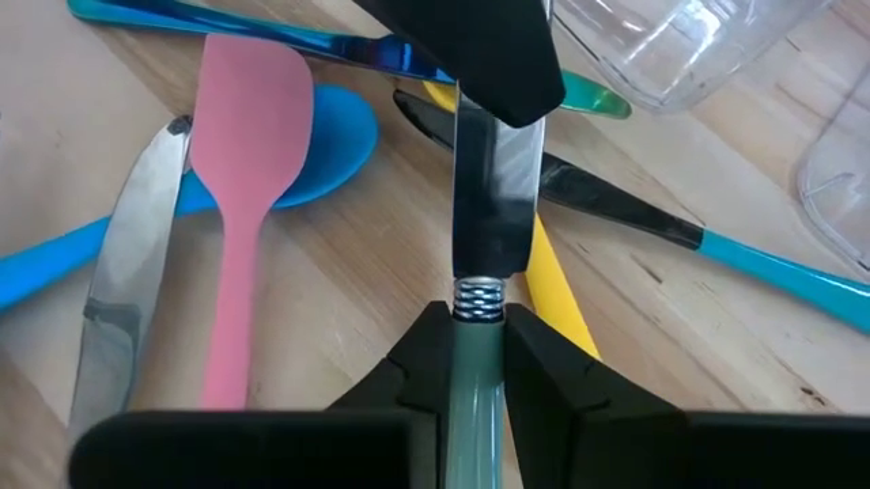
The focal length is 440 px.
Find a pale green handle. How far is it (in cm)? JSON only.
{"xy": [476, 428], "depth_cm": 9.3}
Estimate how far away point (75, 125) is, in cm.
16.4
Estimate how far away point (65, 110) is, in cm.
16.6
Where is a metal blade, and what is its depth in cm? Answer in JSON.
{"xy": [128, 272], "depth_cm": 13.8}
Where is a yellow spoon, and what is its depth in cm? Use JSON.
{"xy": [553, 300], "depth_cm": 15.9}
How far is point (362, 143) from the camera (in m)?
0.167
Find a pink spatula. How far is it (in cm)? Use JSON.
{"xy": [254, 95], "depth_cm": 15.6}
